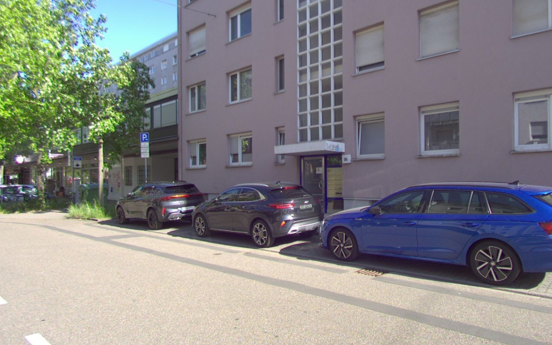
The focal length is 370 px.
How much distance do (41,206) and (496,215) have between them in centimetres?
2427

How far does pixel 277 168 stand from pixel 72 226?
8.37m

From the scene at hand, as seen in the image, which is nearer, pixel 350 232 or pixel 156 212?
pixel 350 232

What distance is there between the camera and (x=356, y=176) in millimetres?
11961

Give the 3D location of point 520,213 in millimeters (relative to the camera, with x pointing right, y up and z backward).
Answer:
(3511, -575, -5093)

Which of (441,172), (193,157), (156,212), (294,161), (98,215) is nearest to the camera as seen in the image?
(441,172)

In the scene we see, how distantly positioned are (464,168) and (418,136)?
1.56 metres

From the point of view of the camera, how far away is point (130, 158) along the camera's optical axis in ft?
94.4

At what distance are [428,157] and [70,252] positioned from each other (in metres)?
9.40

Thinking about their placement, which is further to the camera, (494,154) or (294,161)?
(294,161)

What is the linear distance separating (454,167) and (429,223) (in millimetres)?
4660

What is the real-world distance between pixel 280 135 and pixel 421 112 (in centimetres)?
608

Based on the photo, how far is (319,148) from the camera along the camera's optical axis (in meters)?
11.7

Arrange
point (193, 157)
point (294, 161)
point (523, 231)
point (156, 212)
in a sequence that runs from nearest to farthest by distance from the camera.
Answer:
point (523, 231) < point (156, 212) < point (294, 161) < point (193, 157)

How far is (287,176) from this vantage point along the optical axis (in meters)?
14.1

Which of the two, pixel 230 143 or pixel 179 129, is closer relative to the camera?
pixel 230 143

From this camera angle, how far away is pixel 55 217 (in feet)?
62.5

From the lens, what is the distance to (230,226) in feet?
31.6

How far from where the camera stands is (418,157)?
1042cm

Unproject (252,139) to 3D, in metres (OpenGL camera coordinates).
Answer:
(-1.16, 1.63, -18.88)

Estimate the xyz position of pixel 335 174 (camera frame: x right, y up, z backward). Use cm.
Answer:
(211, -6, -1289)

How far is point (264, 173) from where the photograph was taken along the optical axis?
49.5 ft

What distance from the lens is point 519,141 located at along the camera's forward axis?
8893mm
